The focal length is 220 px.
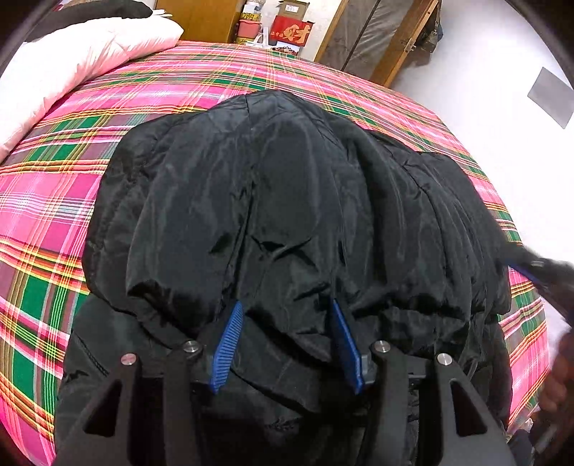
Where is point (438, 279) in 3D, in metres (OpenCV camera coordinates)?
(0.094, 0.021, 0.108)

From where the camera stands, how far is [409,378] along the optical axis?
0.06m

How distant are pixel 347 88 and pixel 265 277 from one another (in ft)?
2.54

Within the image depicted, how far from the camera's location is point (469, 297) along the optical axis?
103 millimetres

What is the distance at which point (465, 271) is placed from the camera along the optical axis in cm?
10.8

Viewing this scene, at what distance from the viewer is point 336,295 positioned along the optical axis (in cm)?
11.0

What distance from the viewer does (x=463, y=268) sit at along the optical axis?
109mm

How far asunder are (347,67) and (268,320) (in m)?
3.12

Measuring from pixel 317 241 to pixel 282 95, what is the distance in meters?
0.13

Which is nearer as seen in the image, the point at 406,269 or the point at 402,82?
the point at 406,269

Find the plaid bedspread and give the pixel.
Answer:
(53, 215)

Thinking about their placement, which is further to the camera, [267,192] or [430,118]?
[430,118]

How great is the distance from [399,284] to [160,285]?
0.397 feet

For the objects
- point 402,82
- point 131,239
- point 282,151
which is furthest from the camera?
point 402,82

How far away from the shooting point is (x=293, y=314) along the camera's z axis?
104 millimetres

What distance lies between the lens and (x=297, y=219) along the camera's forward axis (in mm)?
117

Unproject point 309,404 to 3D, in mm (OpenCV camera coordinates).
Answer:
(13, 82, 91)

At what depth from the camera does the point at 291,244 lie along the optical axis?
0.372ft
